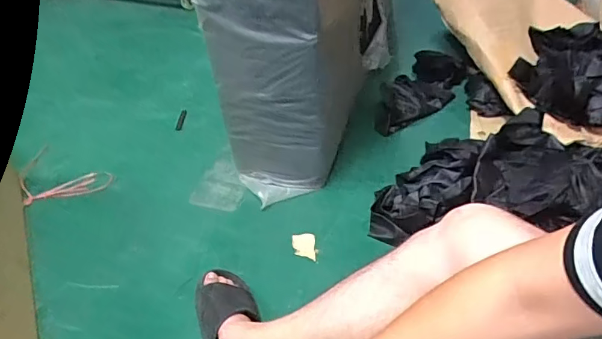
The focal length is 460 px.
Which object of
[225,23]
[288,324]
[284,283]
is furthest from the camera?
[284,283]

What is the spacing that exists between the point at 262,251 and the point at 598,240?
80.4 cm

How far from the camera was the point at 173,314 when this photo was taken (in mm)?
959

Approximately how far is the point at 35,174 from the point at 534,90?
134.3 cm

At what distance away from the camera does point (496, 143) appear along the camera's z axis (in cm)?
109.6

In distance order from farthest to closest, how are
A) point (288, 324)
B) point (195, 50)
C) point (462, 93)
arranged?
point (195, 50), point (462, 93), point (288, 324)

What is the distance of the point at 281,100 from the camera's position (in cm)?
98.0

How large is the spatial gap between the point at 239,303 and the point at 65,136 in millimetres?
796

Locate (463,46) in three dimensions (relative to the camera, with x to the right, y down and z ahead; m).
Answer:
(0.451, -0.341, 1.281)

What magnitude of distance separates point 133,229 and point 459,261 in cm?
82.7

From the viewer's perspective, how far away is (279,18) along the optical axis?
868mm

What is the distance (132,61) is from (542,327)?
1521 millimetres

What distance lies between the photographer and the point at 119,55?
161.1 cm

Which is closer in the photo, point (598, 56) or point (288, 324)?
point (288, 324)

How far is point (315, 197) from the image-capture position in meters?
1.168

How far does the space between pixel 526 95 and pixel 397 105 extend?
0.325 metres

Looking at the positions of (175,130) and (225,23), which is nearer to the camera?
(225,23)

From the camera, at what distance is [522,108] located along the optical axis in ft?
3.723

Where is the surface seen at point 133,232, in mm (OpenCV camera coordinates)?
(-407, 154, 1122)

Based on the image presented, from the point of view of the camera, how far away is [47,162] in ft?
4.293

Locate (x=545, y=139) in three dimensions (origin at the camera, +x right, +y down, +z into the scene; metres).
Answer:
(0.591, -0.071, 1.108)

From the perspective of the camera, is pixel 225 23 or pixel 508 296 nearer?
pixel 508 296

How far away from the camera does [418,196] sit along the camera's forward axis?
1.053m
